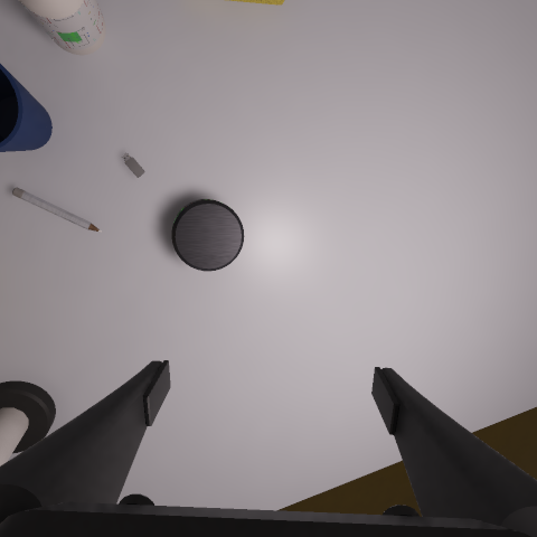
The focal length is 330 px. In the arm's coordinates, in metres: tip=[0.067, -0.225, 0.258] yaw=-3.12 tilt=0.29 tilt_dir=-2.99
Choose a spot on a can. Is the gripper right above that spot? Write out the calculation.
Can: pixel (207, 235)
Going straight down, the gripper lands at: (202, 237)
Offset right in the image ≈ 0.005 m
Offset up in the image ≈ 0.003 m
Image right, in the arm's axes = (cos(yaw), sin(yaw)) = (cos(-3.12), sin(-3.12)) = (-1.000, -0.022)
Image up, in the arm's axes = (-sin(yaw), cos(yaw)) = (0.022, -1.000)
Move = offset right × image right + offset up × image up = 0.005 × (-1.000, -0.022) + 0.003 × (0.022, -1.000) = (-0.005, -0.003) m
New position = tip + move = (0.067, -0.225) + (-0.005, -0.003) = (0.062, -0.228) m
Length of the move = √((-0.005)² + (-0.003)²) = 0.006 m
Lined up (within 0.02 m)? 0.006 < 0.02, so yes
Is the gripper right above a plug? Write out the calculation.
Plug: pixel (133, 165)
Going straight down, the gripper lands at: (202, 237)
Offset right in the image ≈ -0.073 m
Offset up in the image ≈ 0.081 m
Image right, in the arm's axes = (cos(yaw), sin(yaw)) = (cos(-3.12), sin(-3.12)) = (-1.000, -0.022)
Image up, in the arm's axes = (-sin(yaw), cos(yaw)) = (0.022, -1.000)
Move = offset right × image right + offset up × image up = -0.073 × (-1.000, -0.022) + 0.081 × (0.022, -1.000) = (0.075, -0.079) m
New position = tip + move = (0.067, -0.225) + (0.075, -0.079) = (0.142, -0.304) m
Length of the move = √(0.075² + (-0.079)²) = 0.109 m
Lined up (within 0.02 m)? 0.109 ≥ 0.02, so no
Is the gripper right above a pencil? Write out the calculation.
Pencil: pixel (54, 209)
Going straight down, the gripper lands at: (202, 237)
Offset right in the image ≈ -0.158 m
Offset up in the image ≈ 0.030 m
Image right, in the arm's axes = (cos(yaw), sin(yaw)) = (cos(-3.12), sin(-3.12)) = (-1.000, -0.022)
Image up, in the arm's axes = (-sin(yaw), cos(yaw)) = (0.022, -1.000)
Move = offset right × image right + offset up × image up = -0.158 × (-1.000, -0.022) + 0.030 × (0.022, -1.000) = (0.159, -0.027) m
New position = tip + move = (0.067, -0.225) + (0.159, -0.027) = (0.226, -0.252) m
Length of the move = √(0.159² + (-0.027)²) = 0.161 m
Lined up (within 0.02 m)? 0.161 ≥ 0.02, so no
